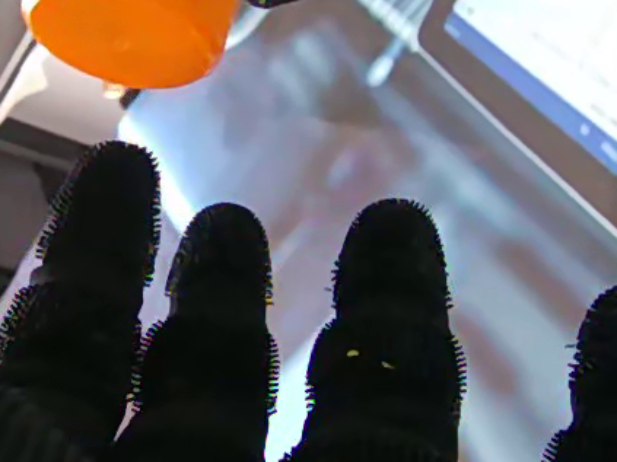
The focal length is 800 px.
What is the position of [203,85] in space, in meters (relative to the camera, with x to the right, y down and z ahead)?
(-0.154, -0.211, 1.131)

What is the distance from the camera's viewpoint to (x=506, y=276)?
0.733 m

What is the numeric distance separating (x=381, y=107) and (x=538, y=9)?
187mm

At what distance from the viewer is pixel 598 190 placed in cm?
69.3

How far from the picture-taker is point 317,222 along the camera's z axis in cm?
90.9

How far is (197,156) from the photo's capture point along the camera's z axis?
3.601 feet

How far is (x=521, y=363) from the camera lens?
0.704 m

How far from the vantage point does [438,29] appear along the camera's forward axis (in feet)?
2.807

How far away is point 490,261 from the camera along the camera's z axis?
74.5 cm

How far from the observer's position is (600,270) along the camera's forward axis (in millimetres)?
679

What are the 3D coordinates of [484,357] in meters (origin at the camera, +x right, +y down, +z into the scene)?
(0.142, 0.104, 0.728)

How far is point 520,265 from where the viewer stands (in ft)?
2.384

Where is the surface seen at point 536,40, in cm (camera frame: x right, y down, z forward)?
(20.3, -17.8, 77.0)

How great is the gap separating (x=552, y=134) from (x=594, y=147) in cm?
4.0
